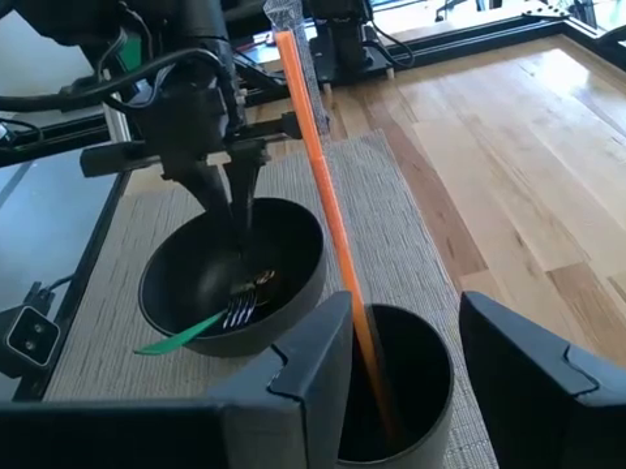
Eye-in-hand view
L/R offset to the upright orange handle at (x=325, y=183):
left: 3.2 centimetres
depth of the upright orange handle at (x=325, y=183):
18.9 centimetres
the upright orange handle at (x=325, y=183) up/down from approach axis (gripper frame):
up: 1.2 centimetres
